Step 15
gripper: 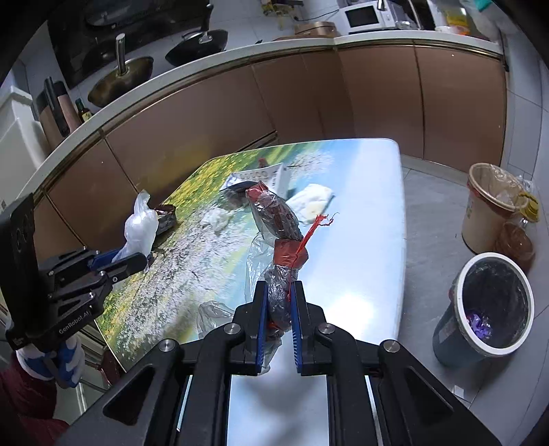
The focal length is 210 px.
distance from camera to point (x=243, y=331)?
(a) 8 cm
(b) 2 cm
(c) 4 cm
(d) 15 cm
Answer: (a)
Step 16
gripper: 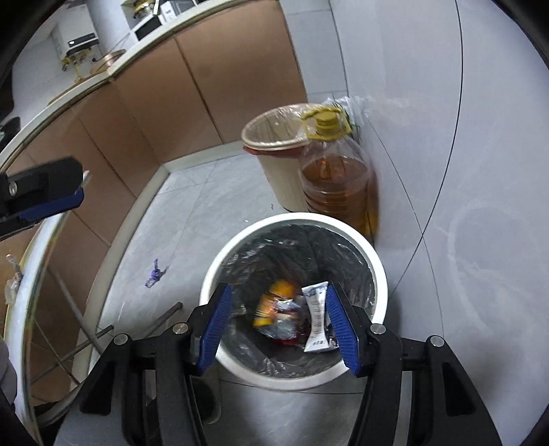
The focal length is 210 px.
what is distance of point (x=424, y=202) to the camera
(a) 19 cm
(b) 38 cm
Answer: (a)
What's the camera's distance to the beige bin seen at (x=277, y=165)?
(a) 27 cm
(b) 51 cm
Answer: (b)
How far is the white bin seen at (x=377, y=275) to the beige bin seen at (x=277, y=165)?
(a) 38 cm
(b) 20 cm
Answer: (a)
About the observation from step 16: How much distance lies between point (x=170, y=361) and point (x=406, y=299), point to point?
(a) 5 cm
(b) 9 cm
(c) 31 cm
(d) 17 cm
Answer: (c)
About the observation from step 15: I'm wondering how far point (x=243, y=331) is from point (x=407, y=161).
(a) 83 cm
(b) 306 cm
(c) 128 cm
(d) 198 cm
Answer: (c)
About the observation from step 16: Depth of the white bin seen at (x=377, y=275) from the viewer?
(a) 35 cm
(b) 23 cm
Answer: (b)
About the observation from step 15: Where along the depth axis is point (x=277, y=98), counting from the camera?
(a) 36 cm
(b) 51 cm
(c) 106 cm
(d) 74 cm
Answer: (d)
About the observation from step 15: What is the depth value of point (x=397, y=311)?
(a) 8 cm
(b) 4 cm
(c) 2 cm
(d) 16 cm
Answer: (d)
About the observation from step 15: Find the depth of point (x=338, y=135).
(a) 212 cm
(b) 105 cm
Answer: (b)
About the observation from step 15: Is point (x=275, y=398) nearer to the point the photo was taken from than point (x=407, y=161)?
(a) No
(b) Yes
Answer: (b)
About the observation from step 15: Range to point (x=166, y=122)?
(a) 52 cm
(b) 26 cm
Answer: (a)
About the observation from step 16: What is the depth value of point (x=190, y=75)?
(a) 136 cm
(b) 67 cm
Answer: (b)
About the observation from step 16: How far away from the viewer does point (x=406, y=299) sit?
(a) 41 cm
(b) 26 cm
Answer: (b)
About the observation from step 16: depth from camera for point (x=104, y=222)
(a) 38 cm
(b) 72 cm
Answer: (b)
